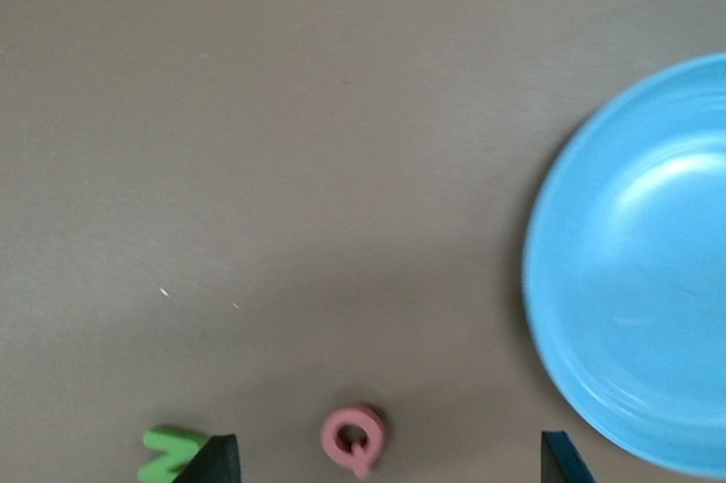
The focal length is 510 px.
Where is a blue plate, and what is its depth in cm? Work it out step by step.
Pixel: (710, 269)
Opposite edges: (682, 64), (682, 471)
Apparent size = 471 − 64 = 407 px
Physical size ≈ 19.3 cm
Depth = focal length × physical size ÷ apparent size = 510 × 19.3 ÷ 407 = 24.2 cm
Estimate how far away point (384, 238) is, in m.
0.27
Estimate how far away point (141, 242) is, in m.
0.27
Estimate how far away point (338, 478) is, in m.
0.28
